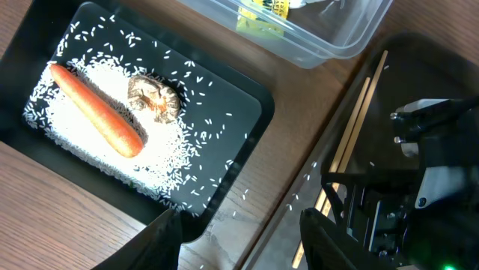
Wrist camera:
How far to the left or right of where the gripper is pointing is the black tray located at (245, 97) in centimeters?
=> right: 0.5 centimeters
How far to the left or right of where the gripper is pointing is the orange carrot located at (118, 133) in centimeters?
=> left: 13.1 centimeters
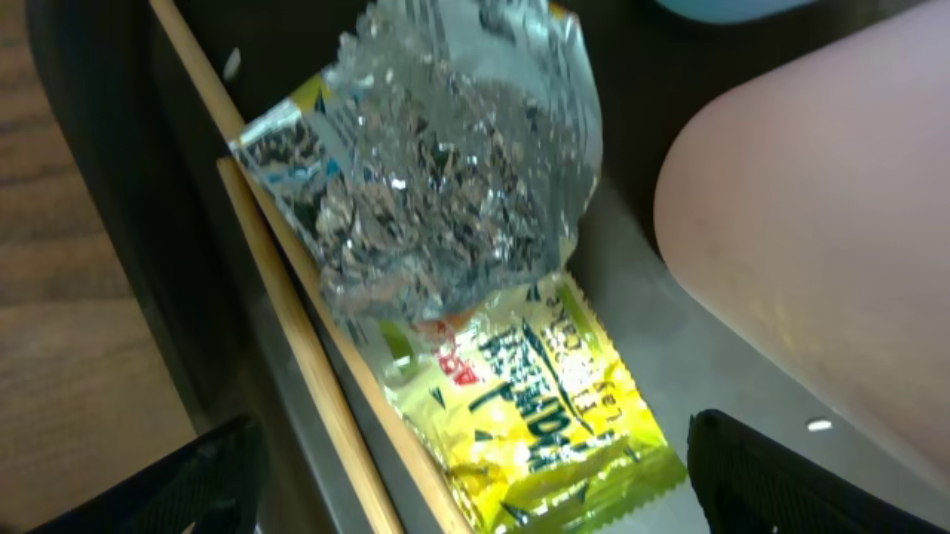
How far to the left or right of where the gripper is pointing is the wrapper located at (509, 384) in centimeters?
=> right: 0.9 centimeters
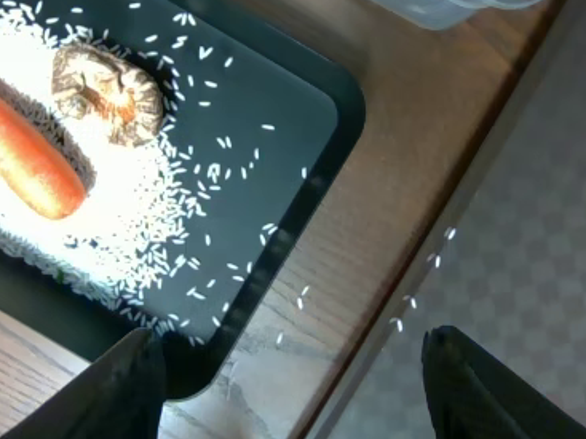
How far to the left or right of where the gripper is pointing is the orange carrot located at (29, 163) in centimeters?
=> left: 13.3 centimeters
